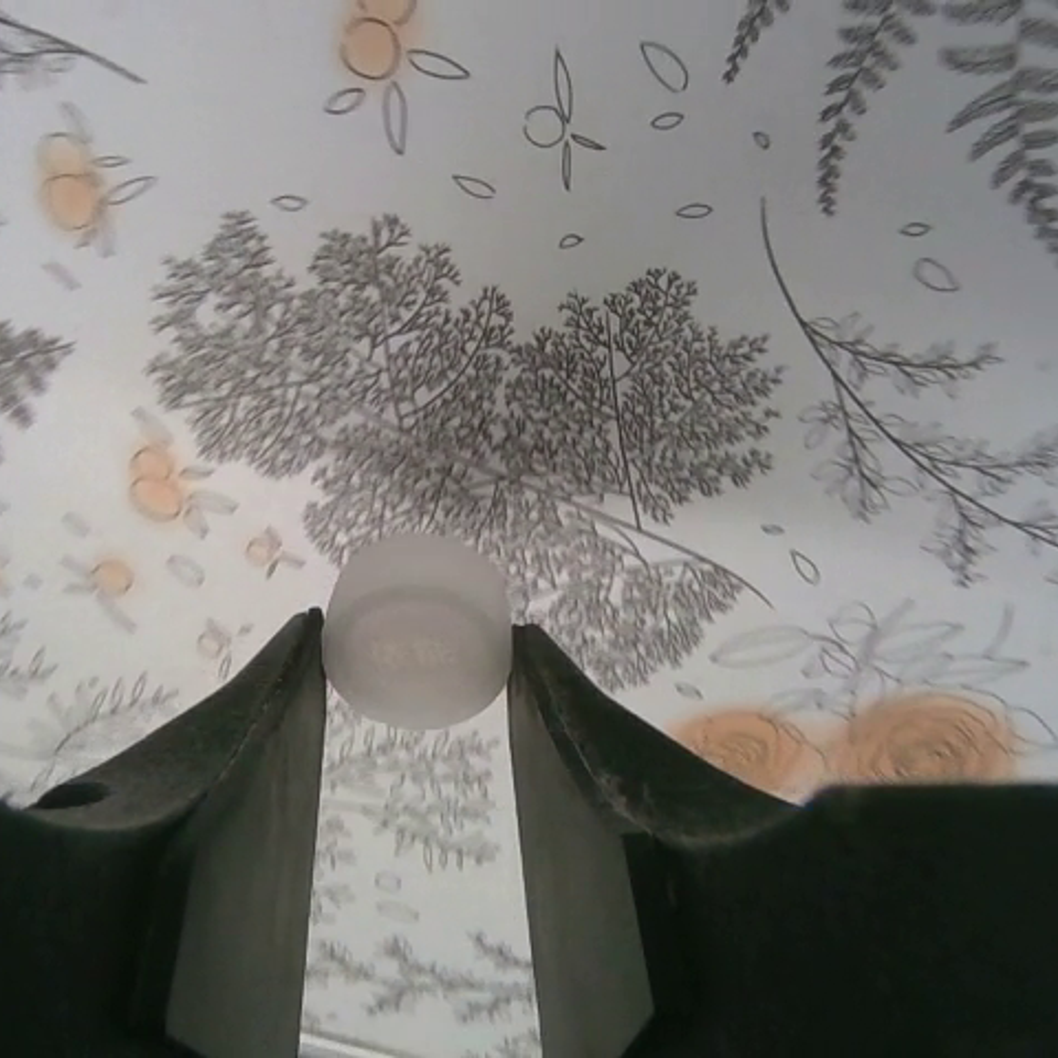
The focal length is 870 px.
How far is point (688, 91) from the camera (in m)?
0.14
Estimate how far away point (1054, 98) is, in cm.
13.6
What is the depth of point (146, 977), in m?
0.06
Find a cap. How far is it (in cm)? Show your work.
Location: (419, 631)
Edges: (416, 534), (416, 730)
Span in pixels = 730 - 534 = 196 px
Physical span ~ 3.4 cm
Depth = focal length * physical span / span in pixels = 870 * 3.4 / 196 = 15.1 cm
